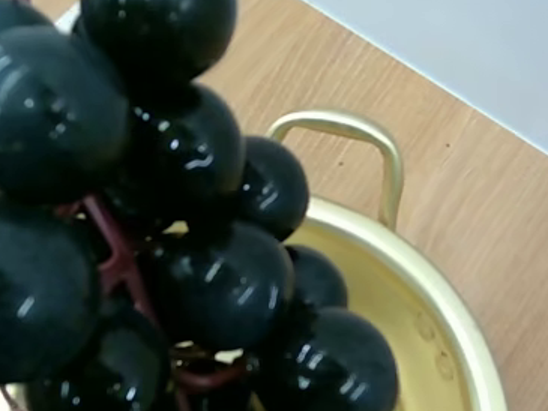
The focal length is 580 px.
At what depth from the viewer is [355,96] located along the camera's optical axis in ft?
1.04

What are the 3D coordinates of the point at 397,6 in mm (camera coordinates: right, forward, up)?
(67, 334, 108)

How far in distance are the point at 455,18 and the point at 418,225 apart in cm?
12.3

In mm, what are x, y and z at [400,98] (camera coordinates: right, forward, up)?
(66, 317, 56)

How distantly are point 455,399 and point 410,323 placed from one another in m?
0.03

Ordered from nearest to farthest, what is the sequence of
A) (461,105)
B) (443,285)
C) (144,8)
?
1. (144,8)
2. (443,285)
3. (461,105)

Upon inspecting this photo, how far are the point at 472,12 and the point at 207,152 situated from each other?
11.13 inches

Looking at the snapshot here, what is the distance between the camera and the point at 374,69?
0.32 metres

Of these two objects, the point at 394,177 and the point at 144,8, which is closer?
the point at 144,8

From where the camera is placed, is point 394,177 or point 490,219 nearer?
point 394,177

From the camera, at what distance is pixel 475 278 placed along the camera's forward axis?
278 mm

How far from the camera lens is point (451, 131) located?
311mm

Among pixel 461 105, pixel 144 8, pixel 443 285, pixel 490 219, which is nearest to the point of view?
pixel 144 8

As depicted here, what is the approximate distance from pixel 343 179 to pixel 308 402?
0.21 metres

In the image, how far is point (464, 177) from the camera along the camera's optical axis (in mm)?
300

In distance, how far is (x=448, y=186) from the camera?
0.30 meters

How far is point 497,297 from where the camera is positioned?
0.902 ft

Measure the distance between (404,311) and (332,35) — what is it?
18.4cm

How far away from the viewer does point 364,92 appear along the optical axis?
31.7 cm

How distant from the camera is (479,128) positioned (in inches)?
12.27

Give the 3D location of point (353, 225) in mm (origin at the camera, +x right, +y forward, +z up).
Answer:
(27, 205, -7)

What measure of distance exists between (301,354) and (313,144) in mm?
218
